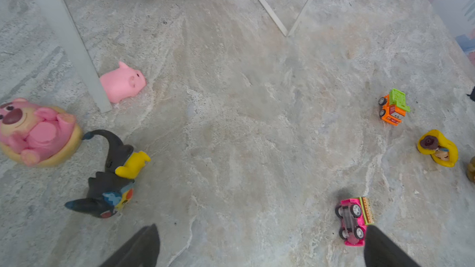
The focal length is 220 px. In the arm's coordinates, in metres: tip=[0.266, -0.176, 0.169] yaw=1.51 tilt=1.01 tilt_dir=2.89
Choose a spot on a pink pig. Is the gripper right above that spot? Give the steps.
Pink pig: at (123, 81)
Where the gripper would land: (211, 243)
Error right in the image ~ -0.110 m
Error up in the image ~ 0.143 m
Image right, in the arm's axes = (cos(yaw), sin(yaw)) = (cos(1.51), sin(1.51)) = (0.061, 0.998)
Image up, in the arm's axes = (-sin(yaw), cos(yaw)) = (-0.998, 0.061)
Move = error right * image right + error up * image up = -0.110 * (0.061, 0.998) + 0.143 * (-0.998, 0.061) = (-0.149, -0.101) m
New position = tip + move = (0.266, -0.176) + (-0.149, -0.101) = (0.117, -0.277) m
Distance to move = sqrt((-0.149)**2 + (-0.101)**2) = 0.180 m
Lined up (within 0.02 m)? 0.180 >= 0.02, so no
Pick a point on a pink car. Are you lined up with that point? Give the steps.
Pink car: at (354, 210)
Where the gripper would land: (211, 243)
Error right in the image ~ 0.155 m
Error up in the image ~ 0.028 m
Image right, in the arm's axes = (cos(yaw), sin(yaw)) = (cos(1.51), sin(1.51)) = (0.061, 0.998)
Image up, in the arm's axes = (-sin(yaw), cos(yaw)) = (-0.998, 0.061)
Move = error right * image right + error up * image up = 0.155 * (0.061, 0.998) + 0.028 * (-0.998, 0.061) = (-0.018, 0.156) m
New position = tip + move = (0.266, -0.176) + (-0.018, 0.156) = (0.248, -0.020) m
Distance to move = sqrt((-0.018)**2 + 0.156**2) = 0.157 m
Lined up (within 0.02 m)? 0.157 >= 0.02, so no
